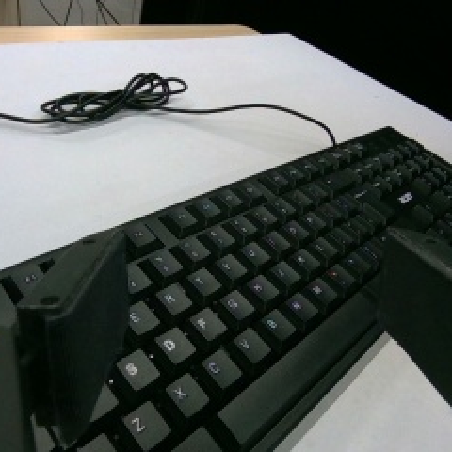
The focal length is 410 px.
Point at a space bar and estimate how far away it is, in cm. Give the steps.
Position in the image: (264, 400)
Opposite edges: (287, 355), (312, 383)
Apparent size = √((312 − 287)² + (383 − 355)²) = 38 px
Real size ≈ 1.6 cm
Depth = focal length × real size ÷ apparent size = 410 × 1.6 ÷ 38 = 17.3 cm
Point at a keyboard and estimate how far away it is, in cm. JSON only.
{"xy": [253, 258], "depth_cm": 21.9}
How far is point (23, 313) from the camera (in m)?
0.069
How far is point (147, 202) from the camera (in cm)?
26.6
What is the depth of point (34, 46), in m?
0.397
